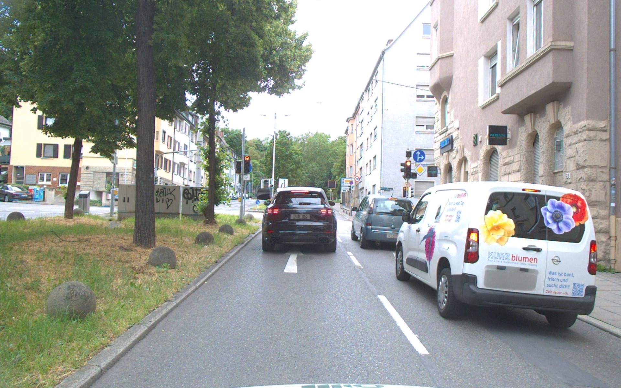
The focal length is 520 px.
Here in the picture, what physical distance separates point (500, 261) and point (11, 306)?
18.2 feet

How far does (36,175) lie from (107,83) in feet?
172

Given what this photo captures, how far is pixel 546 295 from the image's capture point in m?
6.23

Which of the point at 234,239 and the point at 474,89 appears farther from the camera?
the point at 474,89

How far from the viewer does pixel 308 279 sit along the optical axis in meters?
9.47

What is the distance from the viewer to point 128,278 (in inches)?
305

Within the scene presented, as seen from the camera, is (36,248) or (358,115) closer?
(36,248)

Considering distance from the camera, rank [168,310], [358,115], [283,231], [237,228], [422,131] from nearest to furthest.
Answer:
[168,310]
[283,231]
[237,228]
[422,131]
[358,115]

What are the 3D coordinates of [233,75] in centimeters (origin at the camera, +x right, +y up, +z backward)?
(-209, 279, -1322)

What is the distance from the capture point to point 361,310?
711cm

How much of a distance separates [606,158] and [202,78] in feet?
38.0

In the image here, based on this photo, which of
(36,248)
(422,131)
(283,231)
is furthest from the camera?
(422,131)

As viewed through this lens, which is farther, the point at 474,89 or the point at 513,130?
the point at 474,89

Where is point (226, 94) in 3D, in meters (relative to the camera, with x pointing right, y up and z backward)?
(-2.81, 2.91, -16.50)

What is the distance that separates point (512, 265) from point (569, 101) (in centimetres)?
900

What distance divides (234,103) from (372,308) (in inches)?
435

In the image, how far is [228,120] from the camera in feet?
62.1

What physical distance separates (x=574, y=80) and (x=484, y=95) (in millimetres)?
6905

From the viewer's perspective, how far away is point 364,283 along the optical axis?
913 cm

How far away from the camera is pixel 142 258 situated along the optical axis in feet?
31.8

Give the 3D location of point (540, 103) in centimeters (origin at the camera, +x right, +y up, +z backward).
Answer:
(652, 240, -1514)

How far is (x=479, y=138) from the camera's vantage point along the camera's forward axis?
20508 millimetres

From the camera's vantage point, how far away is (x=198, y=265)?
9715 millimetres
